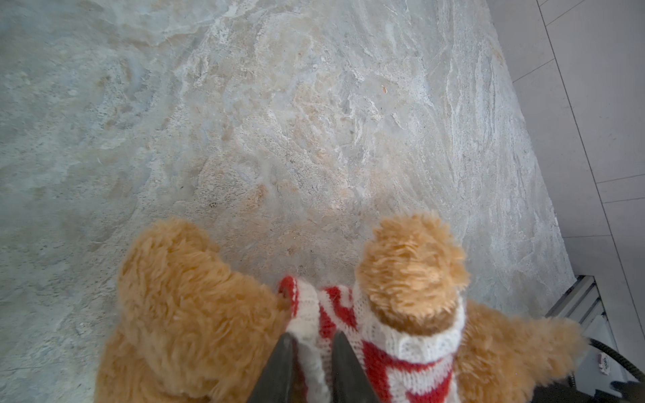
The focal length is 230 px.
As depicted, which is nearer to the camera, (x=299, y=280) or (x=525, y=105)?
(x=299, y=280)

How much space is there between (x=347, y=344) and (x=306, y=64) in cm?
27.7

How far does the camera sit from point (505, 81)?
436 mm

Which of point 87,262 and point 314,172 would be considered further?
point 314,172

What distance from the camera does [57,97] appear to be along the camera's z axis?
0.566 feet

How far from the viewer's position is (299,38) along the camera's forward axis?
26.4 centimetres

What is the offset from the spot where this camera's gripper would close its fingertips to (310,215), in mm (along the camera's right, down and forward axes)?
(0, -49, 147)

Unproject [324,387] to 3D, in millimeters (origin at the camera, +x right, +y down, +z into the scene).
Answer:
(5, 55, 76)

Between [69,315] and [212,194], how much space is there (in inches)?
4.96

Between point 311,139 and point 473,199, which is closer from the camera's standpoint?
point 311,139

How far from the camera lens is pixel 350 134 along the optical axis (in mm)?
275

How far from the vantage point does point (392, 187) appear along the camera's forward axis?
0.29 metres

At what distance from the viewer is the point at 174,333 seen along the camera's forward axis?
9.6 cm

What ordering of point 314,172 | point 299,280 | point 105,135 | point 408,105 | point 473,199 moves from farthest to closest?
point 473,199, point 408,105, point 314,172, point 105,135, point 299,280

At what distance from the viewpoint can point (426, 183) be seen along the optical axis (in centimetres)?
31.6

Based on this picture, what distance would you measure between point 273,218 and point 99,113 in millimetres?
161

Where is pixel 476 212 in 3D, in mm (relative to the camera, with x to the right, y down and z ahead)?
(259, -4, 352)

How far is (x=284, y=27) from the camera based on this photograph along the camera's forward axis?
0.847 ft

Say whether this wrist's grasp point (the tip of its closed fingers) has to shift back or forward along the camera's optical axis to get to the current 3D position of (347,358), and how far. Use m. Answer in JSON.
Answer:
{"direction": "back", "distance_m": 0.019}

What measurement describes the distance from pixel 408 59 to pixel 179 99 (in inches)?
12.46

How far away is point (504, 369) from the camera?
0.11m

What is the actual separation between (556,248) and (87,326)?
69.4 centimetres

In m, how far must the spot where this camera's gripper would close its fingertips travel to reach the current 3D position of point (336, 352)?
0.02

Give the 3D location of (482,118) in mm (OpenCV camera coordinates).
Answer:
(299, -156, 390)

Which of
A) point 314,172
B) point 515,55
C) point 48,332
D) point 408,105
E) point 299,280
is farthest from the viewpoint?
point 515,55

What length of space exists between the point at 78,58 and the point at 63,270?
0.513 feet

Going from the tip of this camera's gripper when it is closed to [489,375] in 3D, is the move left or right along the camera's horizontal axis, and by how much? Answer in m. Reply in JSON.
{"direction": "right", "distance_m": 0.089}
